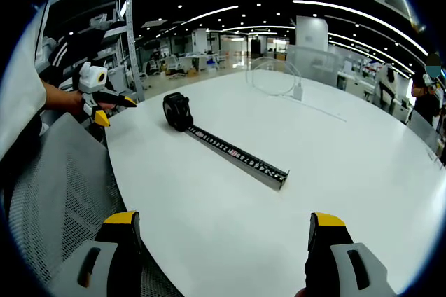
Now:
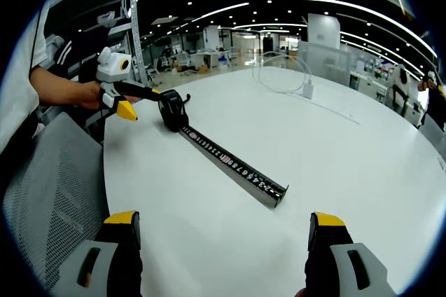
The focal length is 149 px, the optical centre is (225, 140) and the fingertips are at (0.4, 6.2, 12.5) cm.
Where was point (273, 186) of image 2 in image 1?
[276, 171]
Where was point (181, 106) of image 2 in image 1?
[187, 107]
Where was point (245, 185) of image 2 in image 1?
[252, 173]
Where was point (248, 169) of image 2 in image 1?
[254, 160]
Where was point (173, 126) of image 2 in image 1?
[179, 126]
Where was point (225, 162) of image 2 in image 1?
[233, 155]
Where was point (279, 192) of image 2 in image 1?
[282, 176]
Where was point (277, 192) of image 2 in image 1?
[281, 176]
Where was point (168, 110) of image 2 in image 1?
[175, 111]
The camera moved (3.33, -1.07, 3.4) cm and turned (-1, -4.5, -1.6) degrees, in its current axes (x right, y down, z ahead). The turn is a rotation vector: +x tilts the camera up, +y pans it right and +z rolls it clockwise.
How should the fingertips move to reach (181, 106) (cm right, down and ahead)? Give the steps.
Same point in image 1: (187, 107)
Lens distortion: small
Without the rotation = (187, 107) rotated by (1, 4.5, 1.6) degrees = (200, 104)
Parallax in x = 200 - 181 = 19 px
Pixels from centre = 200 - 225 = -25 px
Depth = (focal length × move right - pixels from centre × move ahead) / parallax = (149 × 3.33 - (-25) × 3.4) / 19 = (496.17 - (-85)) / 19 = 581.17 / 19 = 30.6 cm
Right of the camera ≈ -9.5 cm
Down from the camera ≈ -7.4 cm
From the fingertips = (right, down, depth) - fingertips = (-9.5, -7.4, 30.6) - (0.4, 6.2, 12.5) = (-9.9, -13.6, 18.1) cm
Between the fingers? no
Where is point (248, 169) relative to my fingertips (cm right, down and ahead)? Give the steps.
Same point in image 1: (254, 160)
Lens distortion: small
Without the rotation = (254, 160) rotated by (1, 4.5, 1.6) degrees = (266, 159)
Parallax in x = 266 - 248 = 18 px
Pixels from centre = 266 - 225 = 41 px
Depth = (focal length × move right - pixels from centre × move ahead) / parallax = (149 × 3.33 - 41 × 3.4) / 18 = (496.17 - 139.4) / 18 = 356.77 / 18 = 19.8 cm
Right of the camera ≈ 3.2 cm
Down from the camera ≈ 4.0 cm
From the fingertips = (right, down, depth) - fingertips = (3.2, 4.0, 19.8) - (0.4, 6.2, 12.5) = (2.8, -2.2, 7.3) cm
Between the fingers? no
